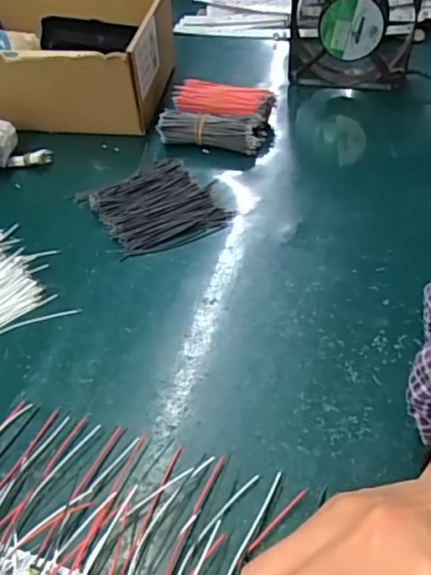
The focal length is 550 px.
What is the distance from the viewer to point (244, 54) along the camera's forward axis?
691 millimetres

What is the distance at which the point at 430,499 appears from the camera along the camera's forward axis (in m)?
0.218

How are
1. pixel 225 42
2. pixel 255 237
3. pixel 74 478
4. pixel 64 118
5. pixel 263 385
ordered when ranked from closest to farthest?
pixel 74 478 → pixel 263 385 → pixel 255 237 → pixel 64 118 → pixel 225 42

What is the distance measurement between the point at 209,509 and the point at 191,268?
0.630 ft

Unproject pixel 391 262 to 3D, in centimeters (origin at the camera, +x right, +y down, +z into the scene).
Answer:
(12.8, -1.7, 41.1)

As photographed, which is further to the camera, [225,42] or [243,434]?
[225,42]

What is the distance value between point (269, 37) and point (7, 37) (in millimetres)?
315

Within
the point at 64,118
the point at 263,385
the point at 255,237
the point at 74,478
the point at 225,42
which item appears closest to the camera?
the point at 74,478

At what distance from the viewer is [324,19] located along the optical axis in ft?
1.805

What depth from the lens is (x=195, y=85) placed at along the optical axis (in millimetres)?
569

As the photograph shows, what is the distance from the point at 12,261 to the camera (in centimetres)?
43.0

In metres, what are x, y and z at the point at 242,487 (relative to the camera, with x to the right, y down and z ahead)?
(0.015, 0.108, 0.293)

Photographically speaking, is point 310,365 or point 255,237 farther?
point 255,237

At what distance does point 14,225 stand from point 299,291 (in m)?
0.249

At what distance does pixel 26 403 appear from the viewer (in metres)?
0.340

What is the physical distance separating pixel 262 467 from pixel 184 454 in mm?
44

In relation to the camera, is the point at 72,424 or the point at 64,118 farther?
the point at 64,118

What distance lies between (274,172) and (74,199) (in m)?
0.182

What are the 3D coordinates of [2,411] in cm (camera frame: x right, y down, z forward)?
(-13.3, 7.7, 33.7)

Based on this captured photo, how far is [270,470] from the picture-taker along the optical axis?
0.299m

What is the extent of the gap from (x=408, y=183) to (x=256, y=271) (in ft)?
0.557

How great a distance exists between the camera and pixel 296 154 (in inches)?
21.13

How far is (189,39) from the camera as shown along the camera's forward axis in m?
0.724
